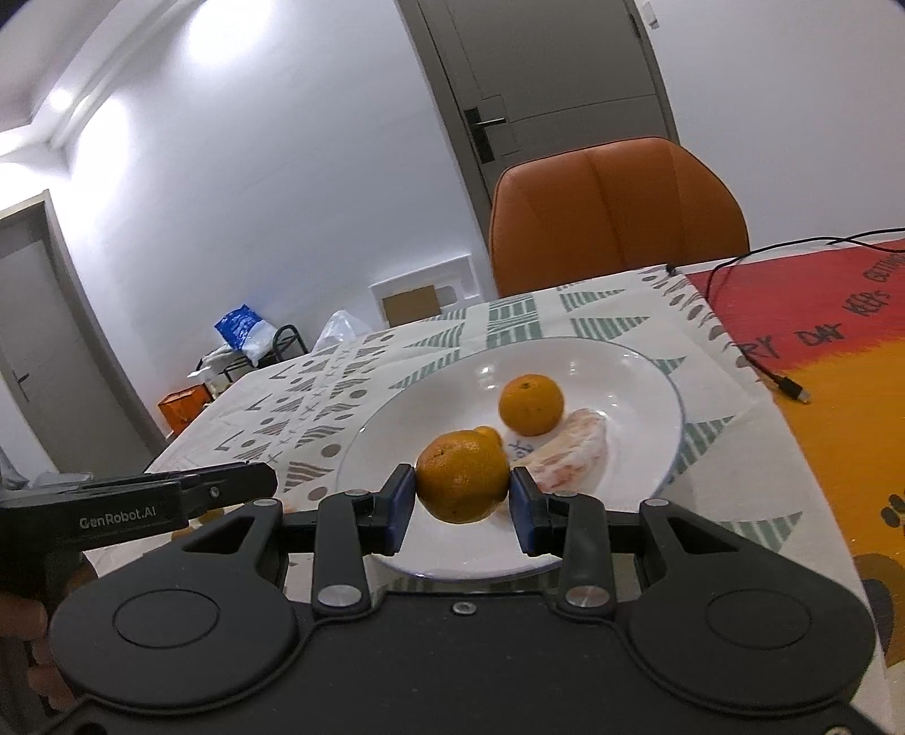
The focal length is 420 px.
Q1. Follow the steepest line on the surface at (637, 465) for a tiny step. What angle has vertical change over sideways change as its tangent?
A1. 40°.

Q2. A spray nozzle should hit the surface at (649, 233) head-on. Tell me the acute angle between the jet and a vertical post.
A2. 76°.

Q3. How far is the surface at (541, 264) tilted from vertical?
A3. 22°.

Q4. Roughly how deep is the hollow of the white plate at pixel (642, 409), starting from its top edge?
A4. 0.03 m.

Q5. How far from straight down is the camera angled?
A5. 64°.

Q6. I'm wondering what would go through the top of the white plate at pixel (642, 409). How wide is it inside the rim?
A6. 0.19 m.

